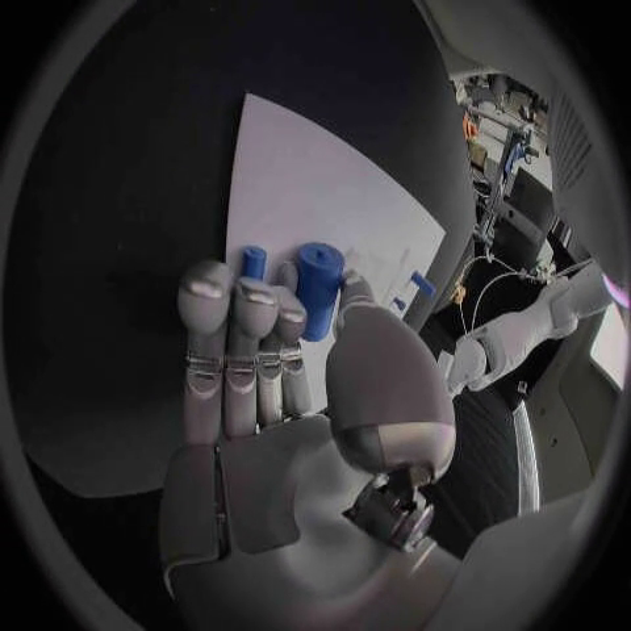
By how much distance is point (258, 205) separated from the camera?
0.10m

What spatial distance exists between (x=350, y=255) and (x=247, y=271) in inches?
4.10

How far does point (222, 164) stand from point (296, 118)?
48 millimetres

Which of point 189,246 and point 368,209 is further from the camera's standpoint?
point 368,209

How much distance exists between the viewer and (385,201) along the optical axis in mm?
155

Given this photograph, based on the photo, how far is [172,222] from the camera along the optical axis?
0.07 metres

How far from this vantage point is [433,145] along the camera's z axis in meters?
0.15

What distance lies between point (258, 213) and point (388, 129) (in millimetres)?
130

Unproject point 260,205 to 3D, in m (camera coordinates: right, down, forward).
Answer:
(-0.031, -0.054, 0.098)

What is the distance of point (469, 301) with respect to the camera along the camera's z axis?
1.87 metres

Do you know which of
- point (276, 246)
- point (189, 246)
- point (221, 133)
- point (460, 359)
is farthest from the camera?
point (460, 359)

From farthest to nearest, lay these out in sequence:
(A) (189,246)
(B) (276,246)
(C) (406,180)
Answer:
(C) (406,180)
(B) (276,246)
(A) (189,246)

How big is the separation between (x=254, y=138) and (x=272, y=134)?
0.01m

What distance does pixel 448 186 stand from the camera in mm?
215

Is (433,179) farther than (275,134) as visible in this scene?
Yes

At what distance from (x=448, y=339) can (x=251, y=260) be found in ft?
8.99

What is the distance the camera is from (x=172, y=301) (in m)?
0.10

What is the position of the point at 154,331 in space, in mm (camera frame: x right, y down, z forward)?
(-113, 10, 97)

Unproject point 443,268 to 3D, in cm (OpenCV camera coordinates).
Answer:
(38.8, -10.7, 42.3)

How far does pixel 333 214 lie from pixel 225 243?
84mm

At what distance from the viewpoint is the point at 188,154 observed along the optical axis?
6.2 centimetres

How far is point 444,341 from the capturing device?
1.93 m
